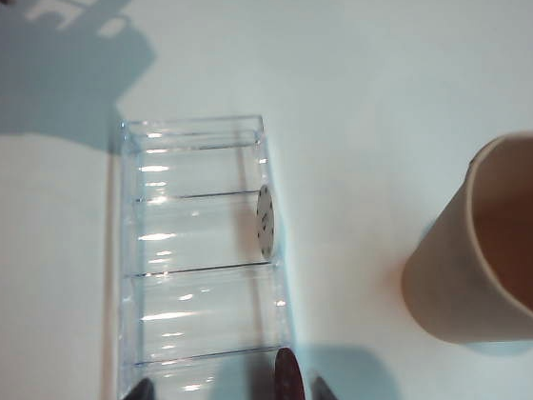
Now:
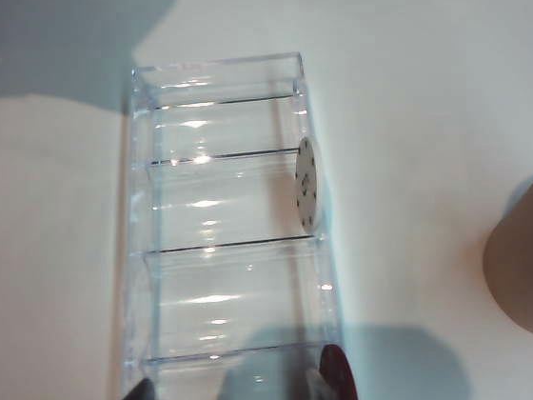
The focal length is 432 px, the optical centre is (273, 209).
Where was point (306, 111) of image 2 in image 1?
[266, 160]
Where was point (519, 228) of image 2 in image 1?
[421, 257]
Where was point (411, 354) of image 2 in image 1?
[345, 355]
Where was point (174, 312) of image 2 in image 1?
[156, 325]
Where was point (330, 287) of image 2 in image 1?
[284, 303]
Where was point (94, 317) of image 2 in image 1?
[87, 330]
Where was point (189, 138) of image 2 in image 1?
[168, 178]
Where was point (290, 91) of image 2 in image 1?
[252, 141]
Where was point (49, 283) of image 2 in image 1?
[46, 301]
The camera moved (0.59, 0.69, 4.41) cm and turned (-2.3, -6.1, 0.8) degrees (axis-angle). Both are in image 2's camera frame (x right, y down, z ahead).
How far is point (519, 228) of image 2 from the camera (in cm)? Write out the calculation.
Same point in image 1: (421, 257)
Lens distortion: small
Without the rotation = (421, 257) rotated by (2.3, 6.1, -0.8) degrees = (474, 239)
Disparity in x = 474 - 519 = -45 px
Pixels from centre = 474 - 273 = 201 px
Depth = (focal length * move right - pixels from centre * move ahead) / disparity = (432 * 0.59 - 201 * 4.41) / (-45) = (254.88 - 886.41) / (-45) = -631.53 / (-45) = 14.0 cm
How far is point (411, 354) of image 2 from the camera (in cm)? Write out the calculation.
Same point in image 1: (345, 355)
Lens distortion: small
Without the rotation = (345, 355) rotated by (2.3, 6.1, -0.8) degrees = (394, 338)
Disparity in x = 394 - 411 = -17 px
Pixels from centre = 394 - 273 = 121 px
Depth = (focal length * move right - pixels from centre * move ahead) / disparity = (432 * 0.59 - 121 * 4.41) / (-17) = (254.88 - 533.61) / (-17) = -278.73 / (-17) = 16.4 cm
